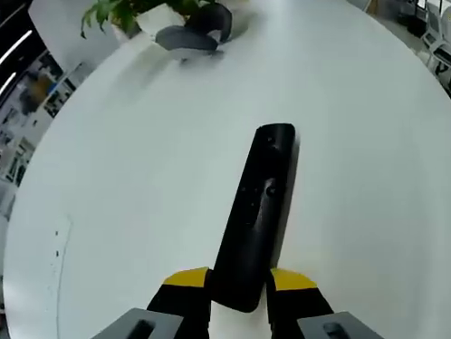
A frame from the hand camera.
Q: Would you say the black remote control near column 244, row 255 is wider than 2 cm? Answer yes or no.
A: Yes.
Q: Let me know the depth of the black remote control near column 244, row 255. [cm] Reply in plain English.
A: The camera sees the black remote control near column 244, row 255 at a depth of 10.9 cm.
